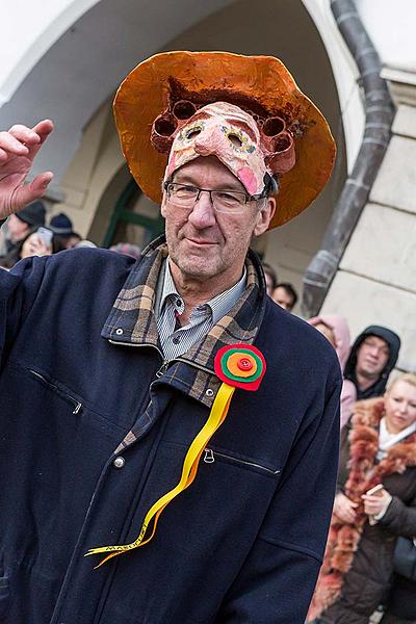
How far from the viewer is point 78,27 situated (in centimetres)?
845

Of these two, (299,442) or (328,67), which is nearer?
(299,442)

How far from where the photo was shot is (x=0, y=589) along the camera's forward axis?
91.7 inches

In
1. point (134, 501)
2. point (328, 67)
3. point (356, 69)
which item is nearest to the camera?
point (134, 501)

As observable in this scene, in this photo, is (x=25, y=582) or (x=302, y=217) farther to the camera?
(x=302, y=217)

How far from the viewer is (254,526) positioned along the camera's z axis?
2344mm

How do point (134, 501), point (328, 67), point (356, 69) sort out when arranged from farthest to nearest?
point (328, 67) > point (356, 69) > point (134, 501)

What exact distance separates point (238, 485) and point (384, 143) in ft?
14.8

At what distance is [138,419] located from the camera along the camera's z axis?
90.4 inches

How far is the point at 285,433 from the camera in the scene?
7.80 feet

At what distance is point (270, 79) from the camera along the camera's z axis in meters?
2.50

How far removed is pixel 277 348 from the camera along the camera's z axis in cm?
248

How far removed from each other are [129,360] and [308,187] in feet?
2.32

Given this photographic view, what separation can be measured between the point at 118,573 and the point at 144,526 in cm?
14

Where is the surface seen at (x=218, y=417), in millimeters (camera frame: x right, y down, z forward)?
(23, 223, 2293)

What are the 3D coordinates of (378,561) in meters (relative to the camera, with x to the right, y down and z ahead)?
(0.75, 1.10, 4.78)

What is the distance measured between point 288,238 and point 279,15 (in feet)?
7.44

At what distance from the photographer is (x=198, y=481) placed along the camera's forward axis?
230 centimetres

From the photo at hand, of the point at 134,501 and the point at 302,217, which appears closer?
the point at 134,501

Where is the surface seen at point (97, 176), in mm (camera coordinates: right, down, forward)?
(-1228, -1504, 12023)

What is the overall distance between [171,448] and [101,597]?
34 cm

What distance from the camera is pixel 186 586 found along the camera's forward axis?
2.30 metres

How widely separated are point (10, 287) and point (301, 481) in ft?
2.51
